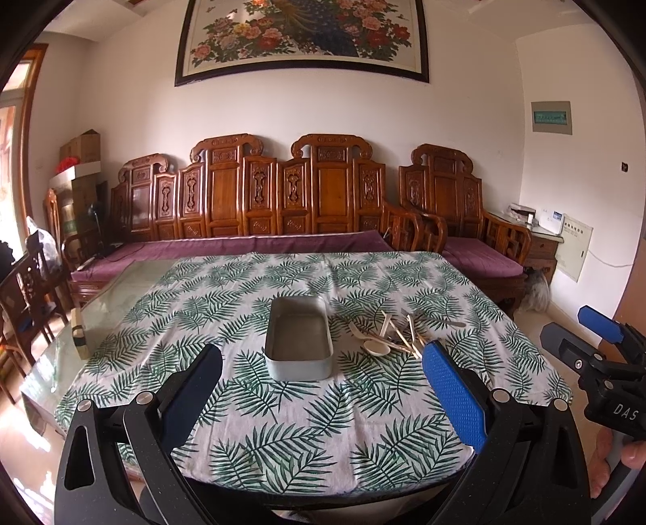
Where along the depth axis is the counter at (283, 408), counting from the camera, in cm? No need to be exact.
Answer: 36cm
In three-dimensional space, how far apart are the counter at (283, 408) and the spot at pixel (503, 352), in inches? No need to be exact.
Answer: 20in
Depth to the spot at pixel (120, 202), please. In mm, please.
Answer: 1395mm
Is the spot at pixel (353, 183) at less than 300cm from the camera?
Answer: yes
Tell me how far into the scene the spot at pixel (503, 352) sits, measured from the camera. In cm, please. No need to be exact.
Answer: 45cm
